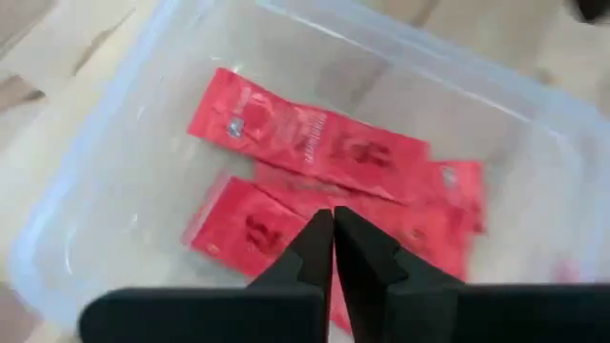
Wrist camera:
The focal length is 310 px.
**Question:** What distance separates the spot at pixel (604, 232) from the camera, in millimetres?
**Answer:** 214 mm

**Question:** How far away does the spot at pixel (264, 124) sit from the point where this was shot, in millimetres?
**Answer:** 195 mm

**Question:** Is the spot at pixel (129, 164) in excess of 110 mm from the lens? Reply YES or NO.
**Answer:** YES

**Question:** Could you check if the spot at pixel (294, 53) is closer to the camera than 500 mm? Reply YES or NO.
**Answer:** YES

